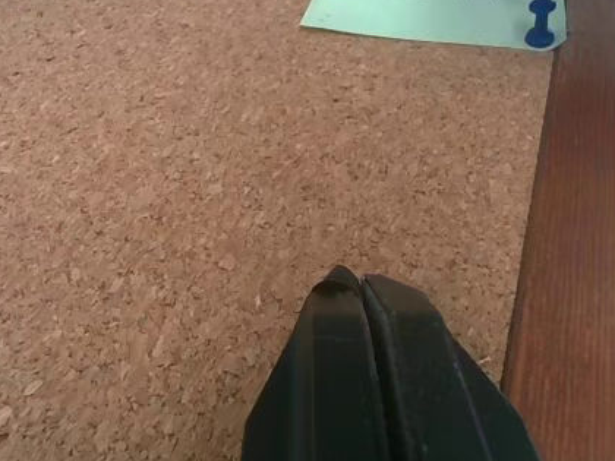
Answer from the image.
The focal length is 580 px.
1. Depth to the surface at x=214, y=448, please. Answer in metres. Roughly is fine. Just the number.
0.09
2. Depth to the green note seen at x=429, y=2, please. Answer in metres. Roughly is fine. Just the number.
0.18
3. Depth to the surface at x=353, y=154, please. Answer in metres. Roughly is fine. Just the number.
0.14
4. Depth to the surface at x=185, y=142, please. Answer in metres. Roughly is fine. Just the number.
0.14
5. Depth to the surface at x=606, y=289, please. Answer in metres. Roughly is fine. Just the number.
0.11
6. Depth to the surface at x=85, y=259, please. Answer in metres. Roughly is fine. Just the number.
0.12
